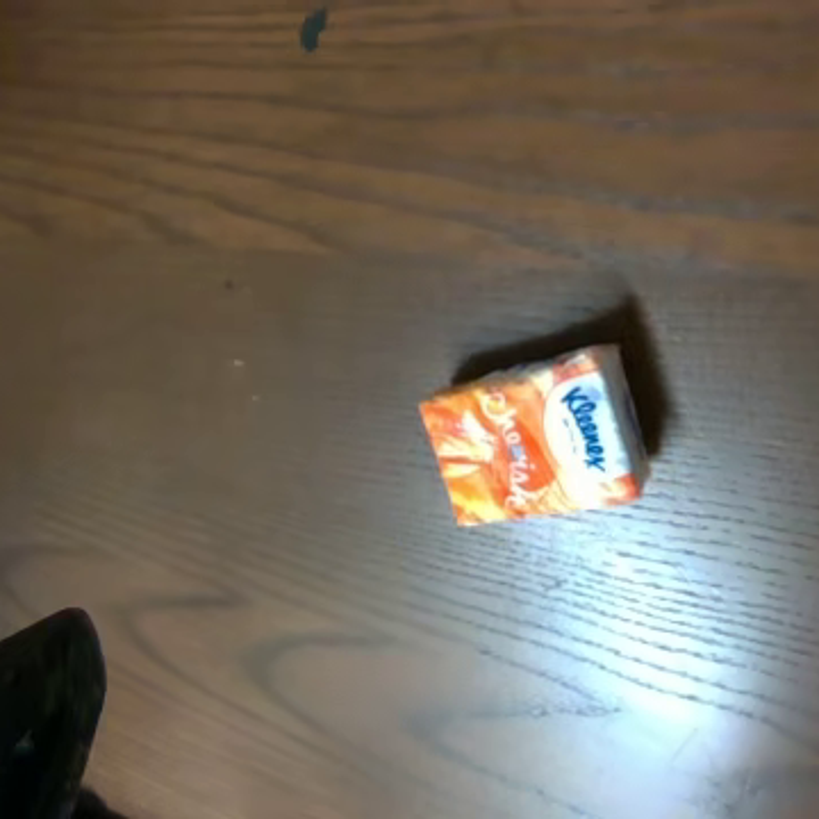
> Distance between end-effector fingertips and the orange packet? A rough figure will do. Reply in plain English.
Straight-line range from the fingertips to the orange packet: 163 mm.
